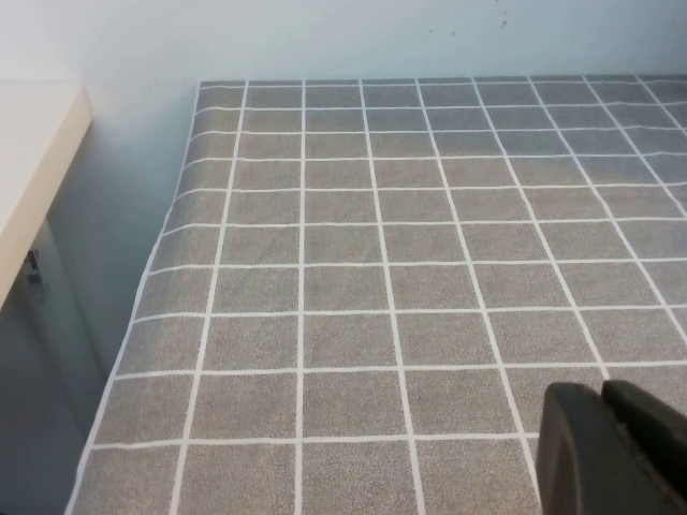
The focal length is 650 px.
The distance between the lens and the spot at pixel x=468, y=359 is 328 mm.
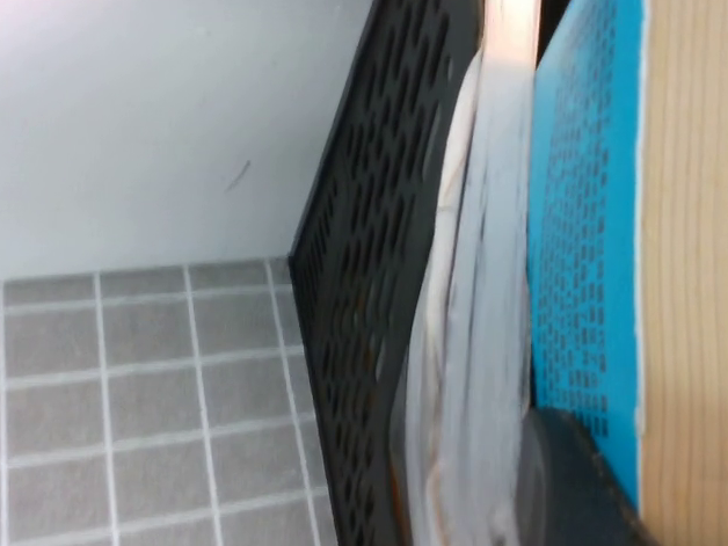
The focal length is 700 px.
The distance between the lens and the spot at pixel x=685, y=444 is 84 mm.
